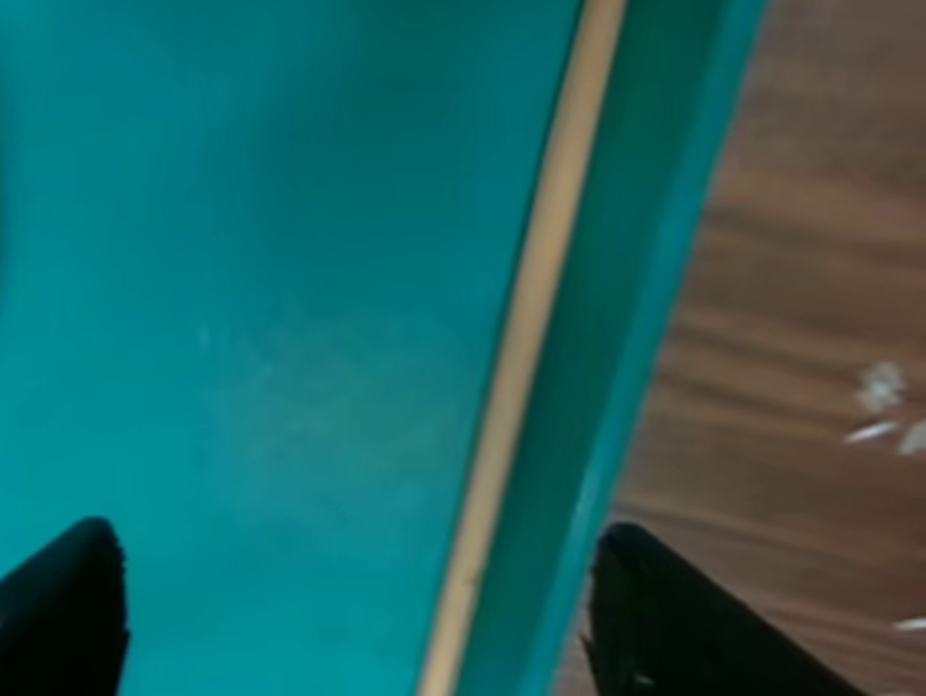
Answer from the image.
Q1. From the tips of the fingers, how far forward along the approach axis is the stick at (x=541, y=279)?
A1. 6.0 cm

Q2. sideways + vertical offset from gripper axis to the stick at (x=541, y=279)
A2. 3.2 cm right, then 0.6 cm up

